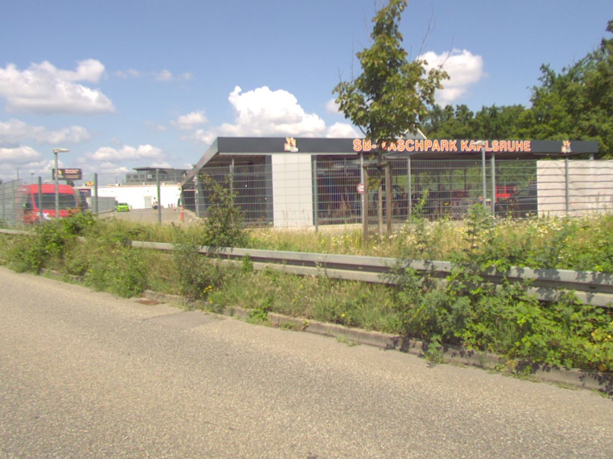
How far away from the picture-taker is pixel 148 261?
9.02 metres

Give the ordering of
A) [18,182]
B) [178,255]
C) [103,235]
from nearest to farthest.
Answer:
[178,255], [103,235], [18,182]

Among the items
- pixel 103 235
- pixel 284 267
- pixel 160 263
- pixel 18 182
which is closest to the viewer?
pixel 284 267

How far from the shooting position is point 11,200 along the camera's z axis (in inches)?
773

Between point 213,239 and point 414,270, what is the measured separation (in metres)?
4.89

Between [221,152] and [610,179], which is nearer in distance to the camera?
[610,179]

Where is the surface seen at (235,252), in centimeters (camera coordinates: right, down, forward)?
(-107, 33, 790)

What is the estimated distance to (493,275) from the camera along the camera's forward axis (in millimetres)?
5110

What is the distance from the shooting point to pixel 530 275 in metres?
4.87

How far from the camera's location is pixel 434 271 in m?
5.57

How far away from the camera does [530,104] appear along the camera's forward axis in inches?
1755

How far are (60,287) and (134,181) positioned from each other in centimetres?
550

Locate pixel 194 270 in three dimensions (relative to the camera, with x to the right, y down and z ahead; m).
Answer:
(-1.76, 0.62, 8.28)

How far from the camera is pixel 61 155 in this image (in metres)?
17.4

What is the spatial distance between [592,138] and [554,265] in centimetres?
3199

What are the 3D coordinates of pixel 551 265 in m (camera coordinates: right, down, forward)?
(2.37, 0.34, 4.90)

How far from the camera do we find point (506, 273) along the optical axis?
16.5ft

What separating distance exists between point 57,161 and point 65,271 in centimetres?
754

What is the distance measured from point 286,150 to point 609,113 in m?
24.0

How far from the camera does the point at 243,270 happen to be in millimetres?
7642

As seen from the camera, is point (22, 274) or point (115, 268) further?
point (22, 274)

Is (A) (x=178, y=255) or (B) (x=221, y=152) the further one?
(B) (x=221, y=152)

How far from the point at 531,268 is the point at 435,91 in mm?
5140
